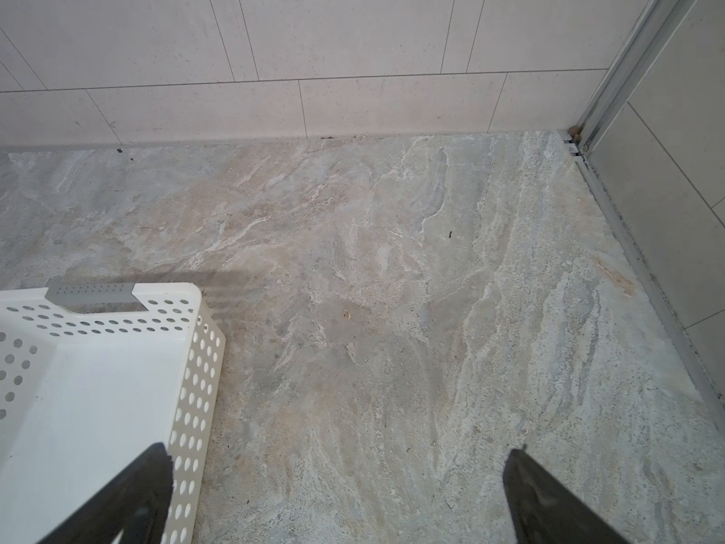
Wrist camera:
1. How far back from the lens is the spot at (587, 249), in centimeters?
38.3
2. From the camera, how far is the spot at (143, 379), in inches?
12.1
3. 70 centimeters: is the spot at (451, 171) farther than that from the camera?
no
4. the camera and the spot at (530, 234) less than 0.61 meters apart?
yes
